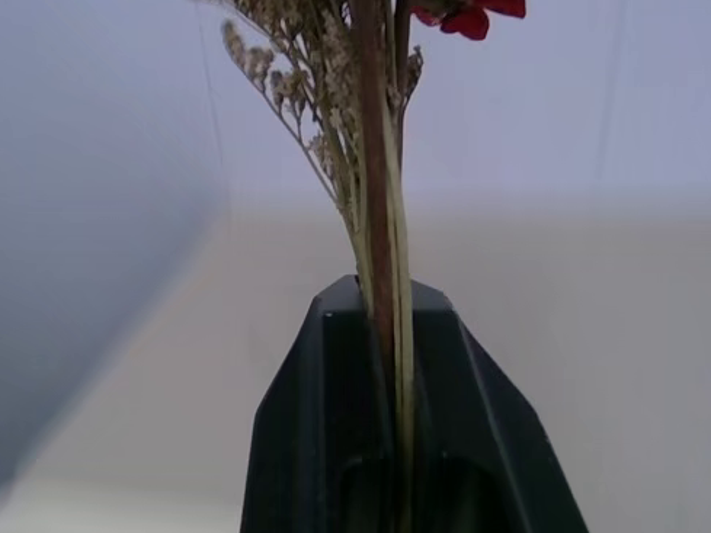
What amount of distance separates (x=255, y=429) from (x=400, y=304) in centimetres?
2.4

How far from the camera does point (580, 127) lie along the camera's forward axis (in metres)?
0.553

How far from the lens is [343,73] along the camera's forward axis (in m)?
0.092

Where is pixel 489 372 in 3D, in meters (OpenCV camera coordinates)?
(0.016, 0.013, 0.071)

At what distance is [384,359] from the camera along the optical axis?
7.2cm

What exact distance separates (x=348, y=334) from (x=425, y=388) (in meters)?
0.012

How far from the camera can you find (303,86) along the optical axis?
0.323 ft

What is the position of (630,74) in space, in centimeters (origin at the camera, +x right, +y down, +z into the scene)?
(24.5, -17.2, 52.3)

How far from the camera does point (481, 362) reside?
0.235 ft

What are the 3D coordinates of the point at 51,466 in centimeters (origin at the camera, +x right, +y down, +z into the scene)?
(-18.3, 12.2, 33.6)

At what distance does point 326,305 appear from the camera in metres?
0.079

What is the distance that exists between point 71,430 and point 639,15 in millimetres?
550

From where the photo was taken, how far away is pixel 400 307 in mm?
75

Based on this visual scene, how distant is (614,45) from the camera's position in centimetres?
51.2

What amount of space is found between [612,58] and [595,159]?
9.5 cm

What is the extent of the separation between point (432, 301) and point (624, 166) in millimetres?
559

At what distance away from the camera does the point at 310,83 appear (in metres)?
0.096
